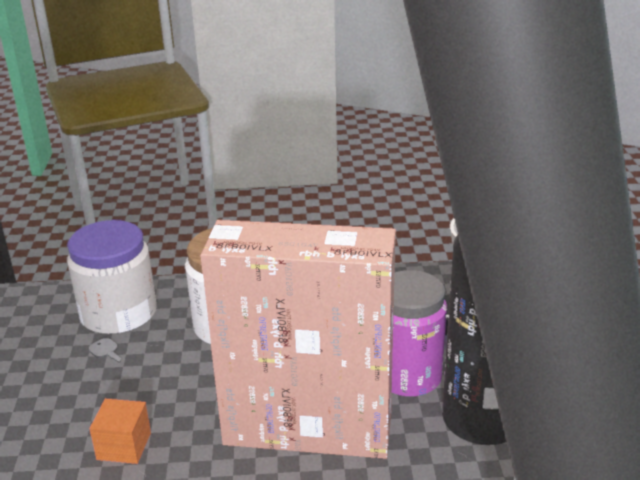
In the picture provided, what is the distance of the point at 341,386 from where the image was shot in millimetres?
725

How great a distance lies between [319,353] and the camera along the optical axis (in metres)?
0.710

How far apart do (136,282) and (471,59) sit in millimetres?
652

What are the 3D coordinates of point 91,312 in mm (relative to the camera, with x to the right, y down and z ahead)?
(-239, 76, 907)

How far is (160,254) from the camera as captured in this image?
107.51 inches

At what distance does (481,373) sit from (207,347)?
12.02 inches

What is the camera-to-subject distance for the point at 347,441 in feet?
2.486

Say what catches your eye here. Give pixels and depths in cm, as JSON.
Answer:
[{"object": "key", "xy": [104, 349], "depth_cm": 89.9}, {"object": "block", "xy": [120, 431], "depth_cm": 74.7}]

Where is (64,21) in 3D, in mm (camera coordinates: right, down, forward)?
(-796, -681, 2695)

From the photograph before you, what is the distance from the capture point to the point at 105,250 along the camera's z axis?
2.895ft

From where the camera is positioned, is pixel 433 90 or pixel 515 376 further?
pixel 515 376

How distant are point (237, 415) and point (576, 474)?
0.418 meters

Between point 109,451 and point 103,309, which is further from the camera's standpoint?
point 103,309

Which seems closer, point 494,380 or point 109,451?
point 494,380

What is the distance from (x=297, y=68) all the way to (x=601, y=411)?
257.7 cm

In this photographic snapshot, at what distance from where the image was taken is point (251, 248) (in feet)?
2.227

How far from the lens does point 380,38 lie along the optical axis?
11.447 ft

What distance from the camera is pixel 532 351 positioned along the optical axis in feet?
1.191
